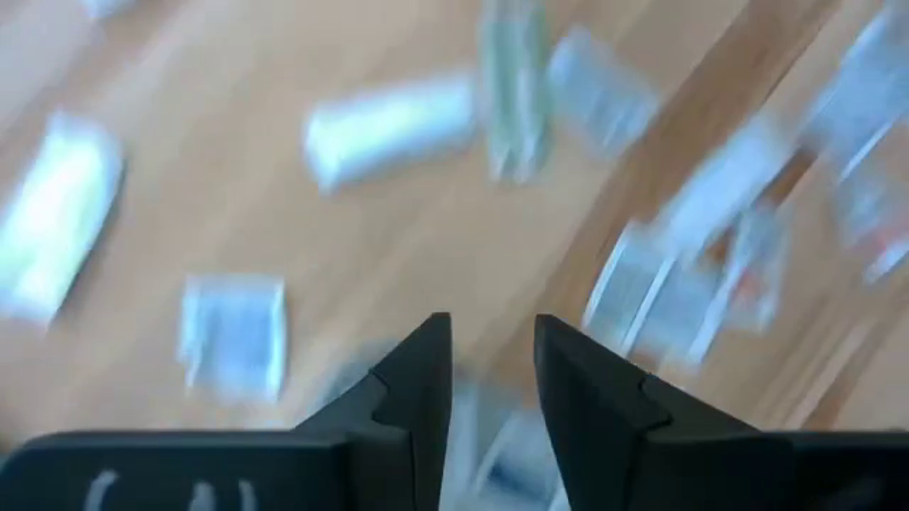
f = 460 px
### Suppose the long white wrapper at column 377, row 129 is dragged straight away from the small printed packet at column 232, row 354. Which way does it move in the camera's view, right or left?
Right.

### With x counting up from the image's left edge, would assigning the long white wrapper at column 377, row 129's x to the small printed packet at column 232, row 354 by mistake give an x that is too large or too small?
Too large.

